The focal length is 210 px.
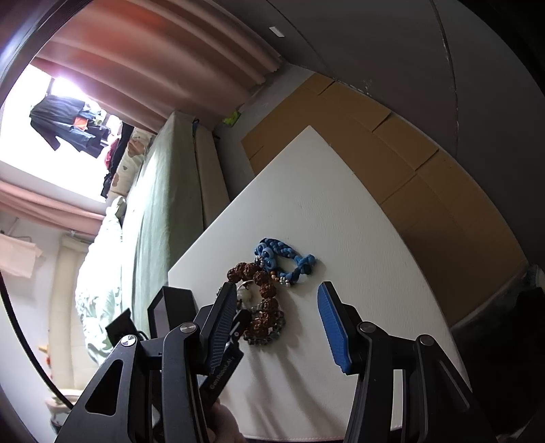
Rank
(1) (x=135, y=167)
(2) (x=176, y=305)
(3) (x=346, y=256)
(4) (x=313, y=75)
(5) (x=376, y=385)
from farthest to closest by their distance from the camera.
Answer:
(1) (x=135, y=167) → (4) (x=313, y=75) → (2) (x=176, y=305) → (3) (x=346, y=256) → (5) (x=376, y=385)

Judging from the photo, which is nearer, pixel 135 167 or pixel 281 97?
pixel 281 97

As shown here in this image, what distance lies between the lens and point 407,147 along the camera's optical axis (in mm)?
565

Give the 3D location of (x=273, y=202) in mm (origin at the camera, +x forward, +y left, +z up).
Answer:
(274, 2, 44)

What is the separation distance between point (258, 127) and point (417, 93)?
0.975 meters

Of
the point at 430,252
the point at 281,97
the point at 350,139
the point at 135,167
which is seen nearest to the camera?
the point at 430,252

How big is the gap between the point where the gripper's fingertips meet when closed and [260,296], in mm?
128

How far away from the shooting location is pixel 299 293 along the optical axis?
217 mm

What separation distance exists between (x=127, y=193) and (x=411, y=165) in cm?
214.9

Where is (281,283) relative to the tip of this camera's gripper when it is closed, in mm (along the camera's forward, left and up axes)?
(95, -6, -14)

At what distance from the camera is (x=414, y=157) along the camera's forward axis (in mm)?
544

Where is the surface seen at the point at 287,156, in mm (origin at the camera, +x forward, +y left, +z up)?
(277, -17, 110)

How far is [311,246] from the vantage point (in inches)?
8.69

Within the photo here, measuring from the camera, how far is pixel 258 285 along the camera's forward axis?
0.238 m

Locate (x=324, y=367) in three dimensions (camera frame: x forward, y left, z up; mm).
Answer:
(173, -48, -129)

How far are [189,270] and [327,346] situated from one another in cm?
30.0

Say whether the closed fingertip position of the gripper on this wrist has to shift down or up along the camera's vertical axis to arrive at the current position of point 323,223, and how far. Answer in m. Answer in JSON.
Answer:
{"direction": "up", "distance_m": 0.050}

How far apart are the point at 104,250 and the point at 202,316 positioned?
62.62 inches

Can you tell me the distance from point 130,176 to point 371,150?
74.02 inches

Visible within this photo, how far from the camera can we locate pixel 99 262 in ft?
3.481

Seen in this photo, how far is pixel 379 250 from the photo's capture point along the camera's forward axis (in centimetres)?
16.9

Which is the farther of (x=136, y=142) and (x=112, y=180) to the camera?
(x=112, y=180)

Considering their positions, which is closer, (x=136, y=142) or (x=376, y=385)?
(x=376, y=385)

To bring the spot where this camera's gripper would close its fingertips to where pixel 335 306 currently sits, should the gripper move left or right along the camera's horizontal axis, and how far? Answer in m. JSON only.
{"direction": "right", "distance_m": 0.028}

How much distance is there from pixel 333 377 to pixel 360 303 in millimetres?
79

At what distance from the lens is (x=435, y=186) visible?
487 millimetres

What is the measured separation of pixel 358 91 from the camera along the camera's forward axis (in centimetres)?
74.7
